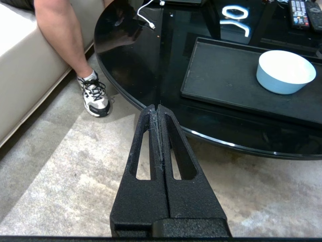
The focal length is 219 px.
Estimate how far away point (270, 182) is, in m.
0.831
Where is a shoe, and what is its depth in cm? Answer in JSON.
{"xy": [95, 98], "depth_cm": 98.4}
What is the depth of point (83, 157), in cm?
92.4
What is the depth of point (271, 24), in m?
0.718
